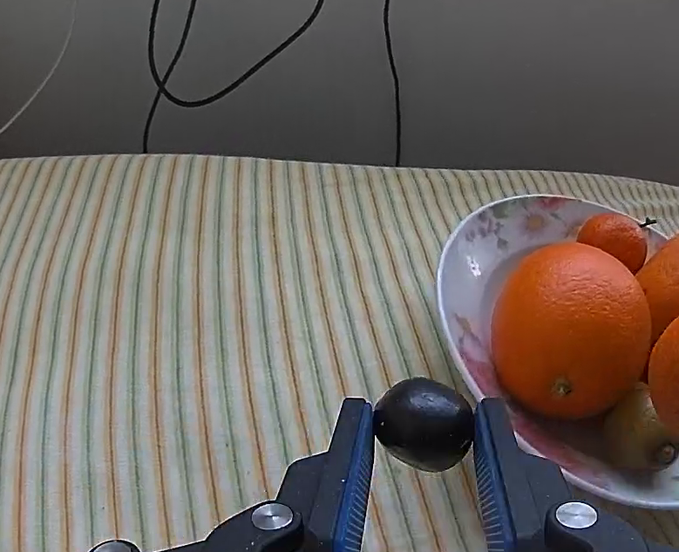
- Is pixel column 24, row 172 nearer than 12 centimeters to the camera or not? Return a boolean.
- false
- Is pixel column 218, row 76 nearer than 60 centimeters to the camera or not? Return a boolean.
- true
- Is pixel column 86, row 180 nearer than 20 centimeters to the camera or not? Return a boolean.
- false
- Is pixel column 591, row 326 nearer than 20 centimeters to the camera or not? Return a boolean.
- true
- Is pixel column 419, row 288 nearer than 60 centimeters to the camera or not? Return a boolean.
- true
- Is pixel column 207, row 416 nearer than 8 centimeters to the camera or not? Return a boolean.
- false
